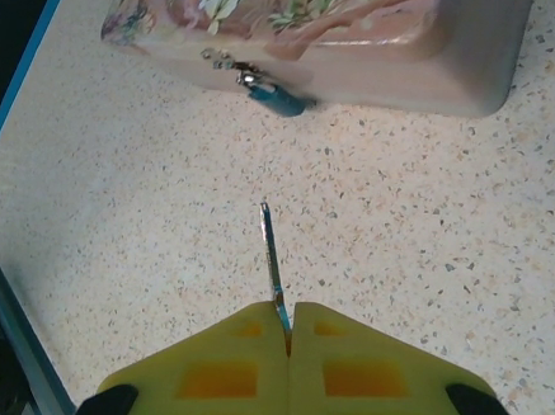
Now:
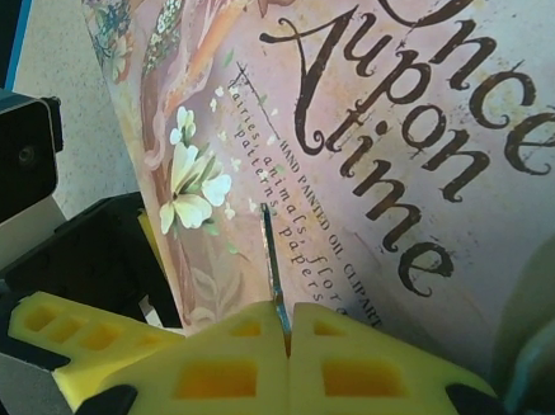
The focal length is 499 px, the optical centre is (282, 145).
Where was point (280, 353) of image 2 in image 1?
on the gripper
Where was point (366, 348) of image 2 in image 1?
on the gripper
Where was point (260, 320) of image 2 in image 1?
on the gripper
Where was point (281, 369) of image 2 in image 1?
on the gripper
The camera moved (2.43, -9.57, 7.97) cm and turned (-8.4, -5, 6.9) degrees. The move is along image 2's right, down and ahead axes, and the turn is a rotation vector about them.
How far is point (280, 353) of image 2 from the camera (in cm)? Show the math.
Match in image 1: it moves with the camera, so can't triangulate
Depth by eye ≈ 7.2 cm
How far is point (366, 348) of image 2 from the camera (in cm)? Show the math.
Match in image 1: it moves with the camera, so can't triangulate
Depth by eye ≈ 7.3 cm
